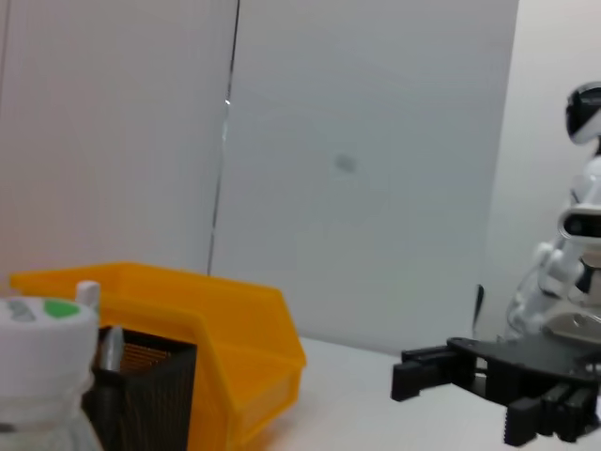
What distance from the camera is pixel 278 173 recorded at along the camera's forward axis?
2.741ft

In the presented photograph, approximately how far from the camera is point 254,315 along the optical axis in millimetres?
518

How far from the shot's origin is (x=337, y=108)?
0.81 metres

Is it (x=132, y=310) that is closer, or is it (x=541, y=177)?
(x=132, y=310)

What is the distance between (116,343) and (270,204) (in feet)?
1.62

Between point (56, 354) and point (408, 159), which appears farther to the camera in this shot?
point (408, 159)

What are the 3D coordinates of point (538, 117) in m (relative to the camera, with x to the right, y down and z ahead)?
(0.984, -0.444, 2.328)

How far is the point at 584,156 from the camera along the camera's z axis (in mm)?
2283

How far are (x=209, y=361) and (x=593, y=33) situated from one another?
7.858 feet

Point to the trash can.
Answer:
(215, 330)

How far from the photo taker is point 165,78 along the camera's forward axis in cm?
71.3

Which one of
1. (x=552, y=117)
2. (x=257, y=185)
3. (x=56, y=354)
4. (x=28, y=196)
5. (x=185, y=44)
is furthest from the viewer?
(x=552, y=117)

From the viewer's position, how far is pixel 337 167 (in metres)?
0.81

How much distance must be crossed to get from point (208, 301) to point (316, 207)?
32.2 cm

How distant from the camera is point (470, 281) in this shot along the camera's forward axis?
0.76 m

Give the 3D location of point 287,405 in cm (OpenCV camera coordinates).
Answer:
(-0.5, 14.9, 48.1)

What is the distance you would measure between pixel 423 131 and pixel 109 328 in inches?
20.97

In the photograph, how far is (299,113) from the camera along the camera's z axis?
82.4 centimetres
